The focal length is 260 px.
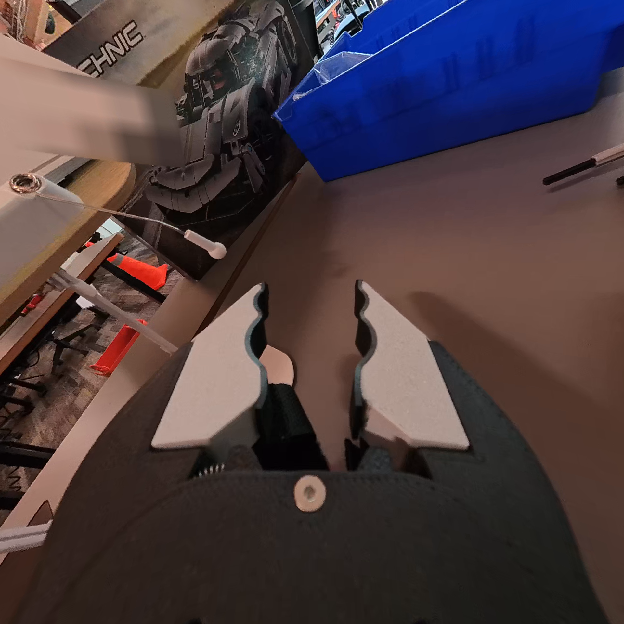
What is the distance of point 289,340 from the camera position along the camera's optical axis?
0.23 meters

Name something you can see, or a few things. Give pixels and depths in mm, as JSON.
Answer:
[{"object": "glossy blue plastic bin", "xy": [439, 101], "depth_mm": 231}]

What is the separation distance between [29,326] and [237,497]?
1.60 metres

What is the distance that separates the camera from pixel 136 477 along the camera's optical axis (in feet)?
0.18

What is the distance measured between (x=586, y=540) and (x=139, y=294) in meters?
3.72

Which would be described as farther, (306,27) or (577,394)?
(306,27)

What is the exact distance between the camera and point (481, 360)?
14.4 centimetres

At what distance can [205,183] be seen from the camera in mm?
374

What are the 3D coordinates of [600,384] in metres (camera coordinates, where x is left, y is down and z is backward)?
(-0.126, 0.032, -0.115)

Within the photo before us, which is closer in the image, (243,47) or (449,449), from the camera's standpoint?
(449,449)

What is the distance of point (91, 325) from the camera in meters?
3.31

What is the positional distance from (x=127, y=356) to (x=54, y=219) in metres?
0.32

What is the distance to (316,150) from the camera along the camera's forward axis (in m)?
0.33

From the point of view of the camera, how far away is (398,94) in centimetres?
23.7

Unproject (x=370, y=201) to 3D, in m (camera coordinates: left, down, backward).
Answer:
(-0.065, -0.121, -0.288)

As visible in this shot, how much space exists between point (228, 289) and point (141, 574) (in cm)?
32.6

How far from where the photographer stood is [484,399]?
7.1 centimetres
